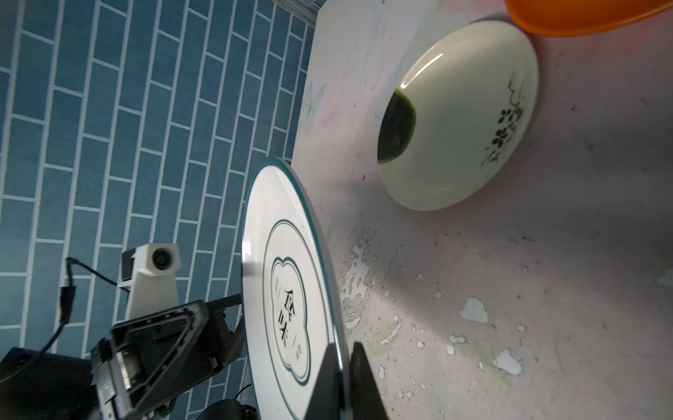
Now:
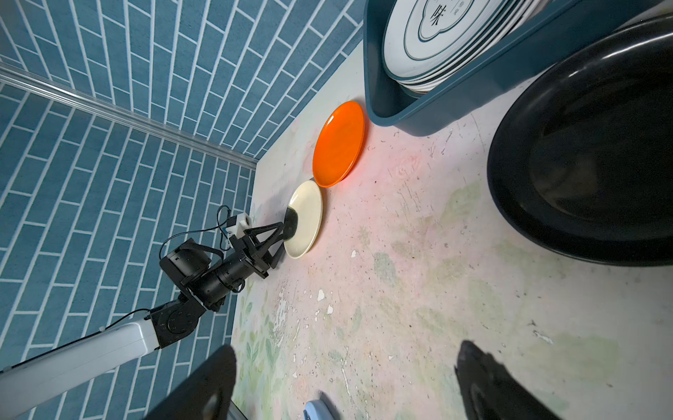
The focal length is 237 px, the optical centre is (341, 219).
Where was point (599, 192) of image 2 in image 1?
out of view
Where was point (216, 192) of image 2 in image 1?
[255, 55]
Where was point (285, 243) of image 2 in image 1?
[381, 166]
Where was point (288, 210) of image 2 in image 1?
[395, 99]
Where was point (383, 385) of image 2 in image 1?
out of view
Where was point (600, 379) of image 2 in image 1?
out of view
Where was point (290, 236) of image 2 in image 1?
[392, 155]
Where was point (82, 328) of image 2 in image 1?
[96, 225]
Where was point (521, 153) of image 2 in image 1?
out of view
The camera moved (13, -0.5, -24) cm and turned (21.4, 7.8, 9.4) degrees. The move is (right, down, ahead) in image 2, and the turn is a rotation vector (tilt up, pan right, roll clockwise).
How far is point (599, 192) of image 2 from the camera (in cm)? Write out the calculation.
Same point in image 1: out of view, so can't triangulate
Depth ≈ 16.2 cm
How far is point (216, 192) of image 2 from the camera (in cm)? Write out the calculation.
Same point in image 1: (255, 55)
Lens distortion: small, but non-square pixels can throw off triangulation
Depth ≈ 84.8 cm
